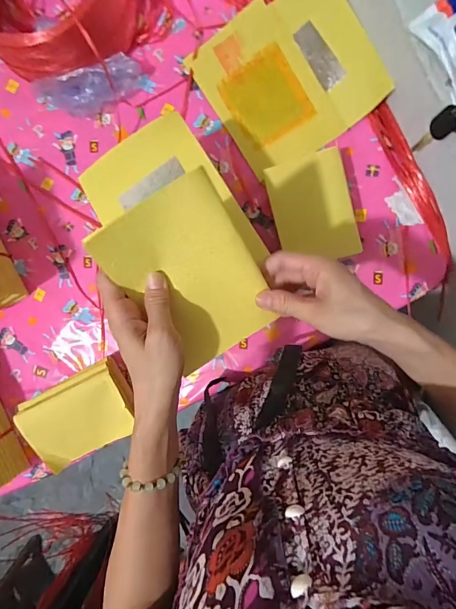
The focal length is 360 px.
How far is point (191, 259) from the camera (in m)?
0.32
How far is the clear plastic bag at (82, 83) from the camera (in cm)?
59.3
